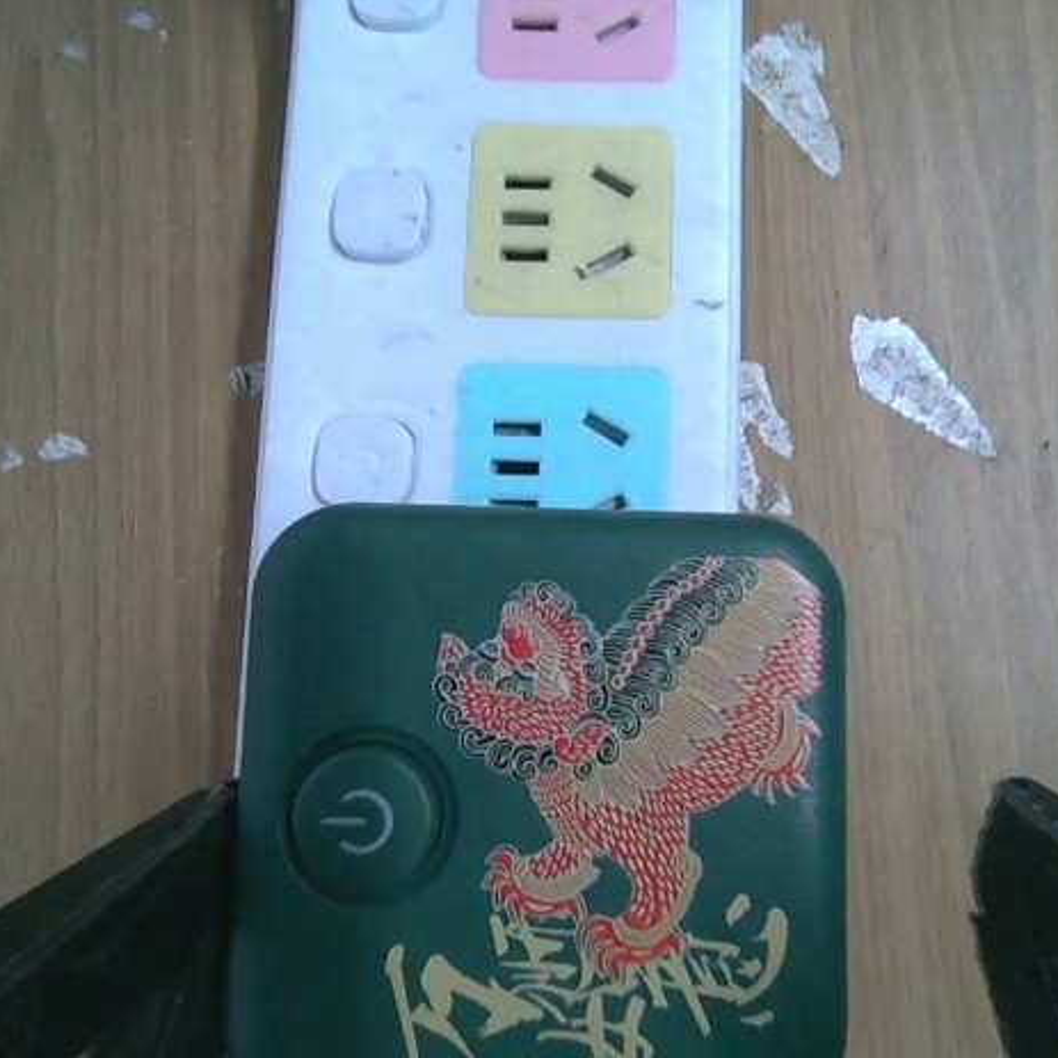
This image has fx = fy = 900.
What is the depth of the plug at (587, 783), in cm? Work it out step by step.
Actual size ≈ 5.5 cm
Endpoints: (241, 783), (844, 783)
Size in the image = 844 − 241 = 603 px
Depth = focal length × actual size ÷ size in the image = 900 × 5.5 ÷ 603 = 8.2 cm
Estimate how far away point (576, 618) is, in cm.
8.2
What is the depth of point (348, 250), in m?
0.146
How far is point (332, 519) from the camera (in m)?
0.084
